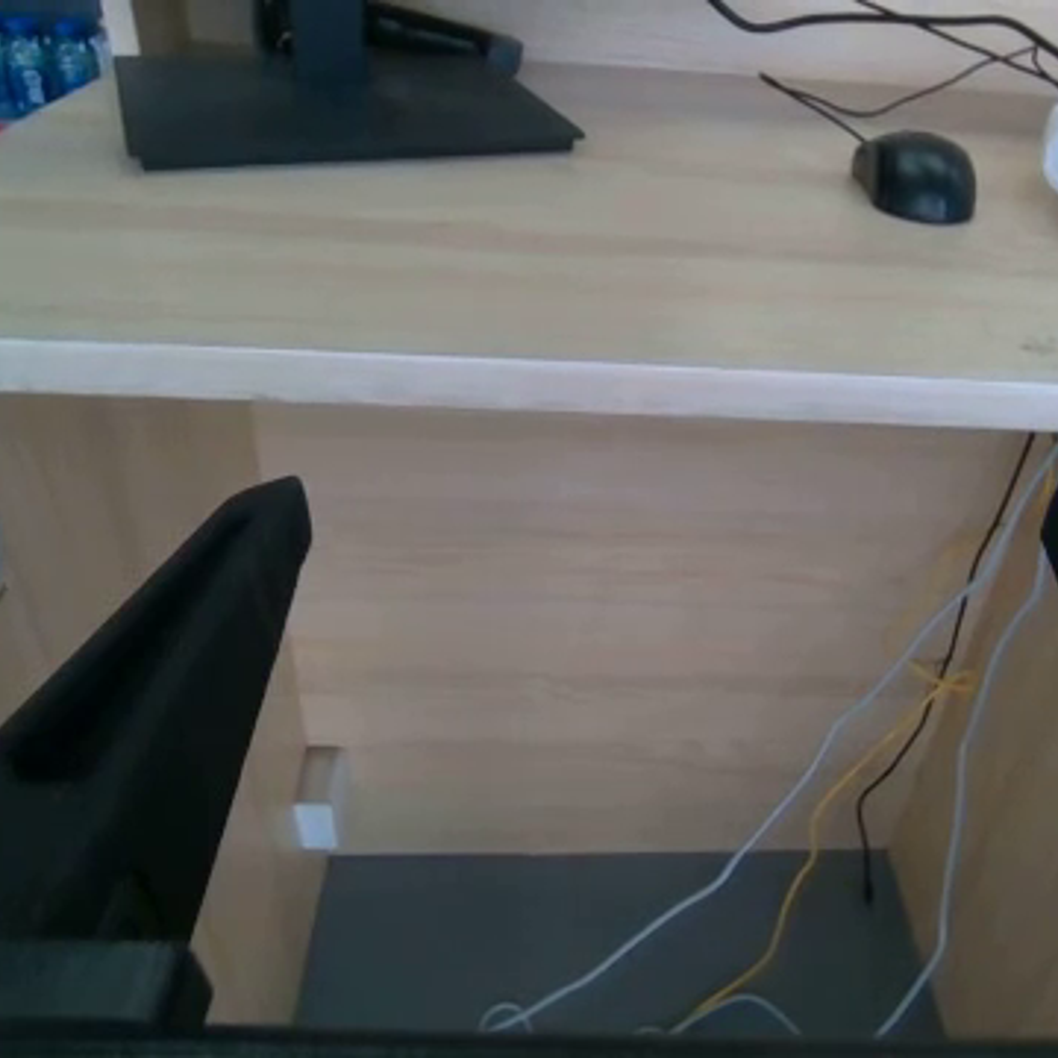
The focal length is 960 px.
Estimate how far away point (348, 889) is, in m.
1.195
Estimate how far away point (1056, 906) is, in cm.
90.6
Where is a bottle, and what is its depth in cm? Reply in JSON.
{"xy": [30, 77], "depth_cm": 154.1}
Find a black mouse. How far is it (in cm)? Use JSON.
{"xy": [912, 166], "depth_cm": 46.5}
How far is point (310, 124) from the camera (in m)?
0.477
